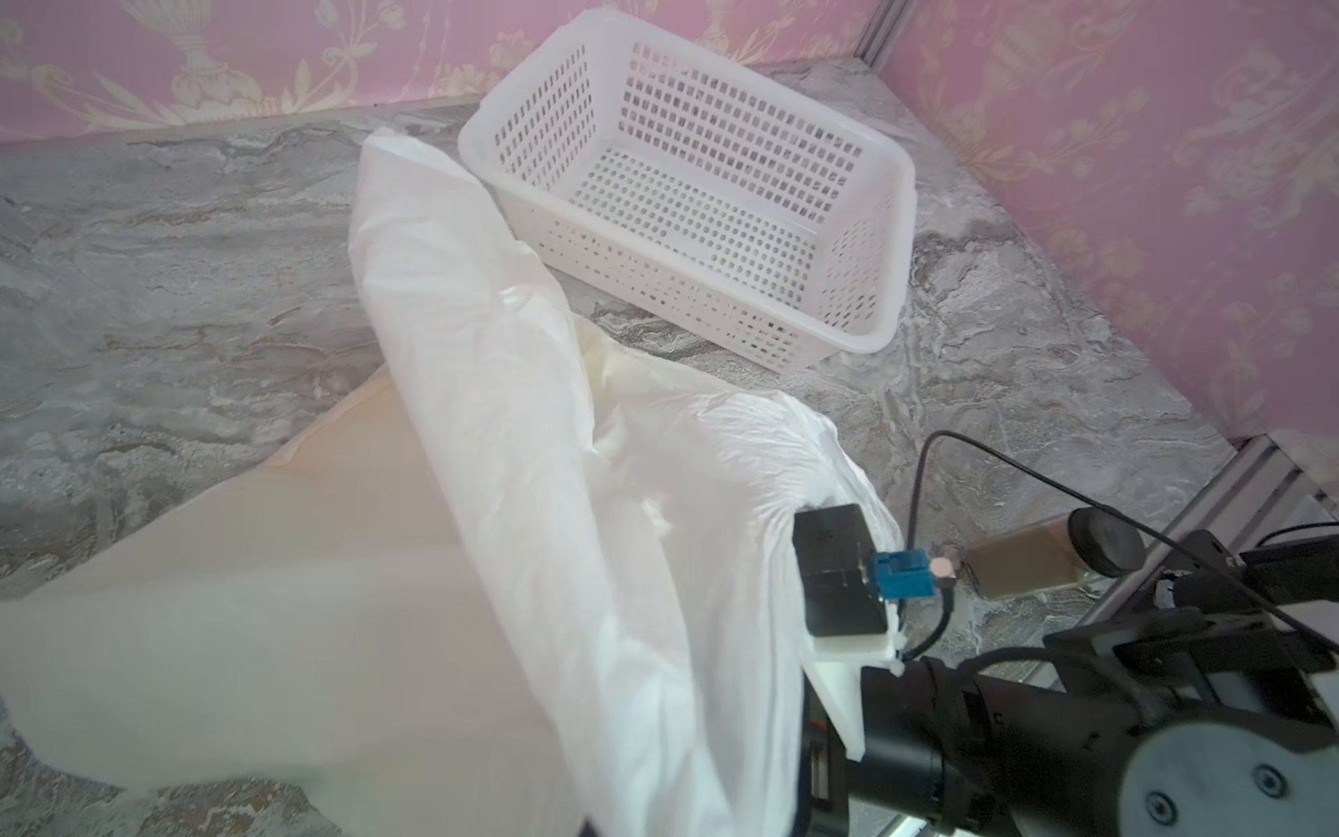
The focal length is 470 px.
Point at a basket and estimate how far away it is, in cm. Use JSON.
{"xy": [538, 102], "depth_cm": 40.7}
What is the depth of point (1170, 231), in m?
0.57
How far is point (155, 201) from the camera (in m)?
0.38
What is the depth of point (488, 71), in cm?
53.6
